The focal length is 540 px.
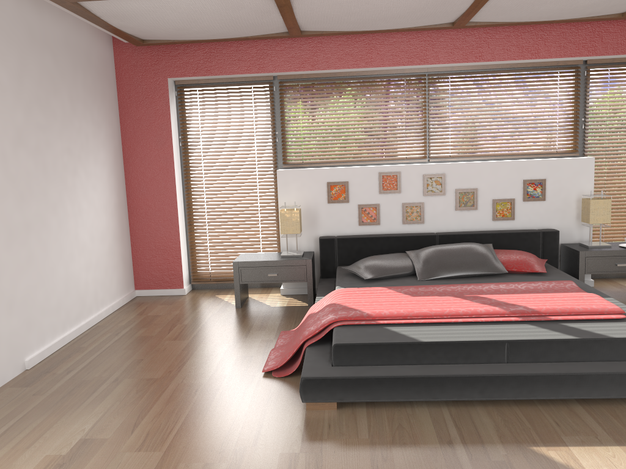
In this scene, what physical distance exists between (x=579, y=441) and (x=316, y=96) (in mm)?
3787

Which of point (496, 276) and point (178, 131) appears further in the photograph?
point (178, 131)

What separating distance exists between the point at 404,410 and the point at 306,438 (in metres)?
0.56

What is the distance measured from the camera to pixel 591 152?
5187mm

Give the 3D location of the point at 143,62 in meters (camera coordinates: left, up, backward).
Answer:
(1.59, 1.62, -5.11)

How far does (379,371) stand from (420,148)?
9.93 feet

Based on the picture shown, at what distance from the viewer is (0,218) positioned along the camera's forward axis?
3356 millimetres

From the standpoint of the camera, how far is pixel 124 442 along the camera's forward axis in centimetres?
258

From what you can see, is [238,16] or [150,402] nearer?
[150,402]

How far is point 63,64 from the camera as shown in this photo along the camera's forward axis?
13.7ft

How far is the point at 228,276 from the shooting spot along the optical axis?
5538mm

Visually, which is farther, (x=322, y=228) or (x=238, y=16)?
(x=322, y=228)

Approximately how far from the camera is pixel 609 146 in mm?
5153

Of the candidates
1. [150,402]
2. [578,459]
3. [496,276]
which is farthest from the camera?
[496,276]

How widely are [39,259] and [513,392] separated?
3.15 m

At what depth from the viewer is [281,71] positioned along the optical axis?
5.05 m

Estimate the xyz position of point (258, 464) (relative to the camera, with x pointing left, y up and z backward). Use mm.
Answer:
(234, -997, -2347)

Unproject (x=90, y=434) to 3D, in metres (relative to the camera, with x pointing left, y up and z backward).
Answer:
(1.10, -0.99, -2.67)

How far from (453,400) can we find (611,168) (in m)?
3.54

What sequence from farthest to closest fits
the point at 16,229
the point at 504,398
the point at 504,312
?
the point at 16,229, the point at 504,312, the point at 504,398

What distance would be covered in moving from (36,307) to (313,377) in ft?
6.95

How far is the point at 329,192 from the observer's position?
508 cm

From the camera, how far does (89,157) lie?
4558 millimetres
